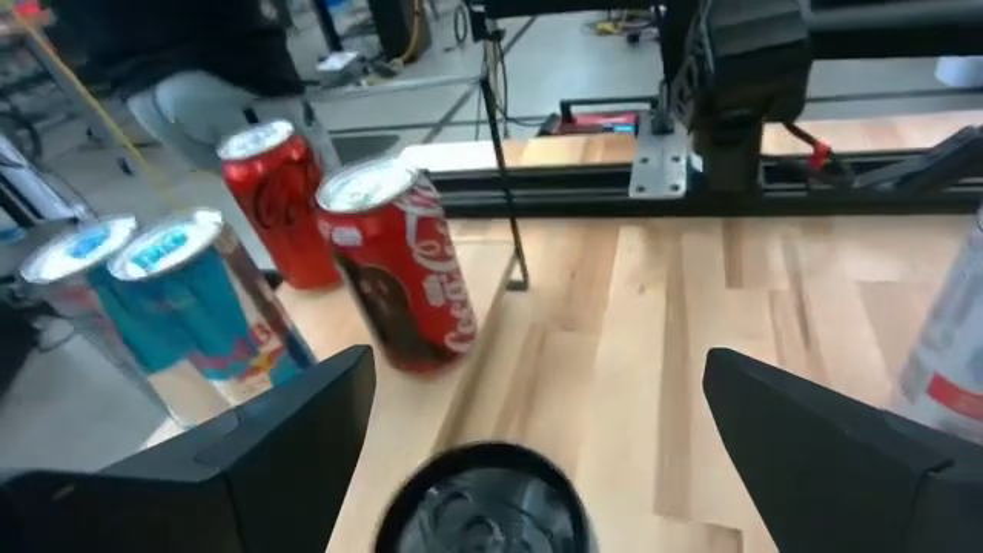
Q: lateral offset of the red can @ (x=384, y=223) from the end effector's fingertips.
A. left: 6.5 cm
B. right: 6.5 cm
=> A. left: 6.5 cm
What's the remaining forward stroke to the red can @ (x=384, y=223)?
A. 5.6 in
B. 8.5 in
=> A. 5.6 in
